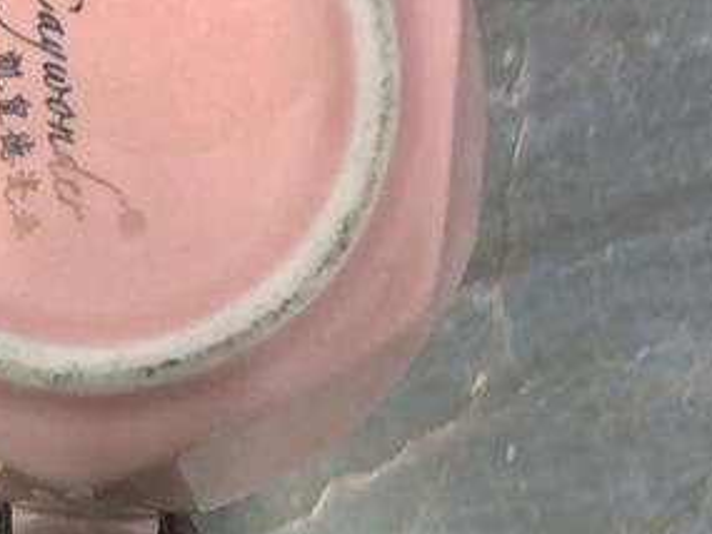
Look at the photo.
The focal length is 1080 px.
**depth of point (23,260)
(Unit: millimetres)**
Point (23,260) sits about 92 millimetres away.

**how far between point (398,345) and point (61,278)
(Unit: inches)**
roughly 1.3 inches

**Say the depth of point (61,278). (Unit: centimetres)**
Point (61,278) sits about 9.2 centimetres away.

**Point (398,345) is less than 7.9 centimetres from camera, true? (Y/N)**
N

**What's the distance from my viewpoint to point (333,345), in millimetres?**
I'd say 101 millimetres.

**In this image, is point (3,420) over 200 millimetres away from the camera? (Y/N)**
N

